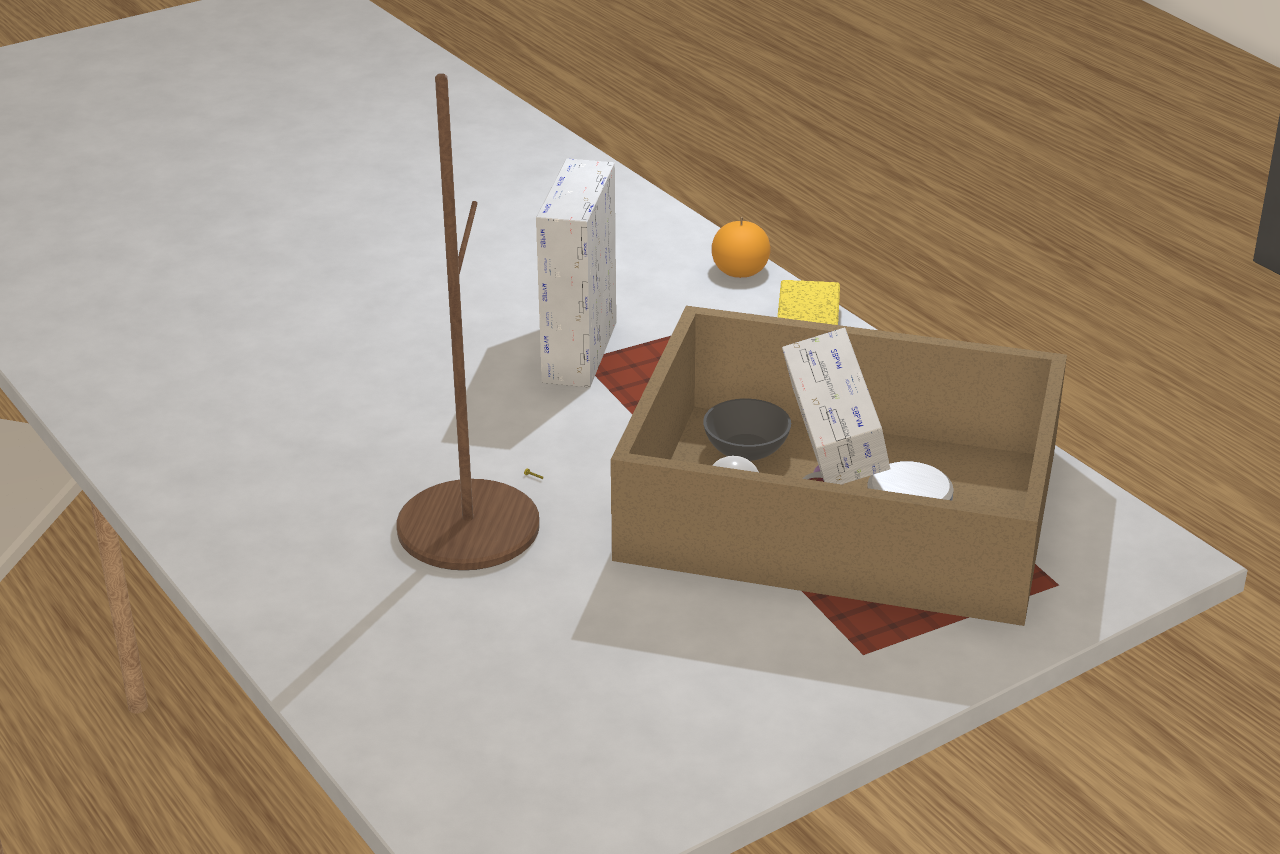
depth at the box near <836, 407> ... 2.0m
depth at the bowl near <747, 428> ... 2.2m
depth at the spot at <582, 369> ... 2.3m
